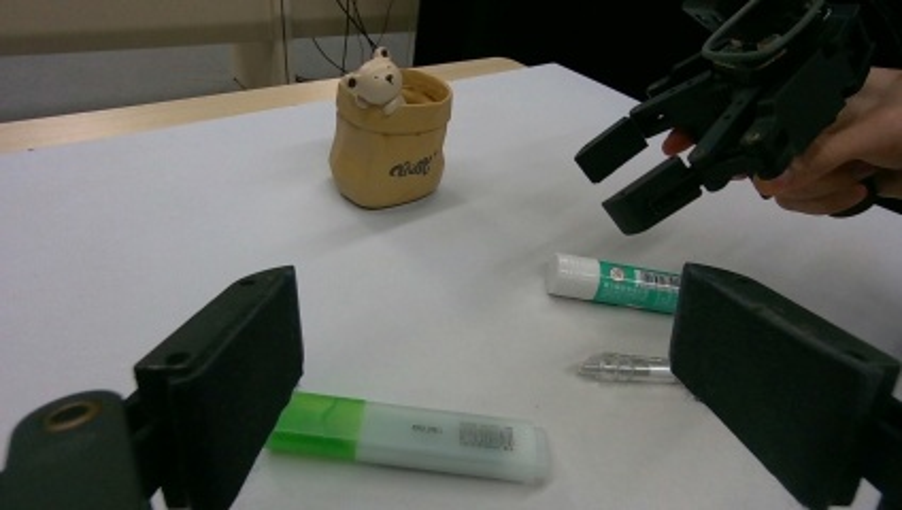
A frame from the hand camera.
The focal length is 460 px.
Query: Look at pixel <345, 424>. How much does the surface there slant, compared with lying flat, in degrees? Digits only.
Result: 4
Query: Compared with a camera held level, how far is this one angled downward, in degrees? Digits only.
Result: 40
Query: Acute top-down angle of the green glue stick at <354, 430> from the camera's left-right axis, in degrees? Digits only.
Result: 3
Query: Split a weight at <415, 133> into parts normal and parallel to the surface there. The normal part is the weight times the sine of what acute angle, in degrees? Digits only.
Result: 2
